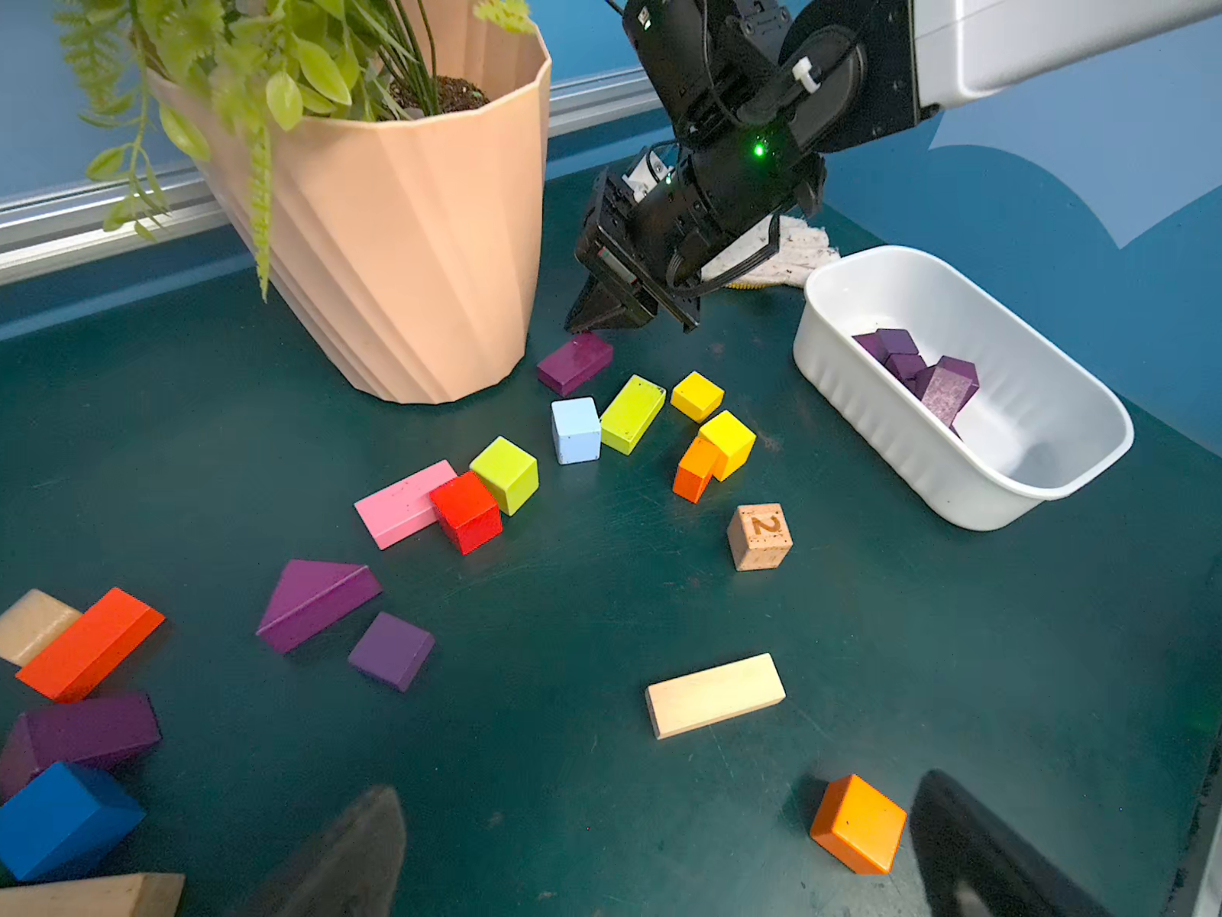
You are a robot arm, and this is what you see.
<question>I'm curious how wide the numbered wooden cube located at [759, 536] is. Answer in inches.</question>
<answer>About 1.5 in</answer>
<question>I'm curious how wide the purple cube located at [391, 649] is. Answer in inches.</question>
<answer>About 1.3 in</answer>
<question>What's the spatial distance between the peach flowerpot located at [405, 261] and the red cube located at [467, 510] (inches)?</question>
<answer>About 5.1 in</answer>
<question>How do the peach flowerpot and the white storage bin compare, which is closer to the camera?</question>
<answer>The peach flowerpot</answer>
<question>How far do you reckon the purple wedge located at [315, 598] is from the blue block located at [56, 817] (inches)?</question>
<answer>About 4.4 in</answer>
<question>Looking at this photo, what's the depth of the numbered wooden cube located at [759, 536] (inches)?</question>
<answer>About 12.5 in</answer>
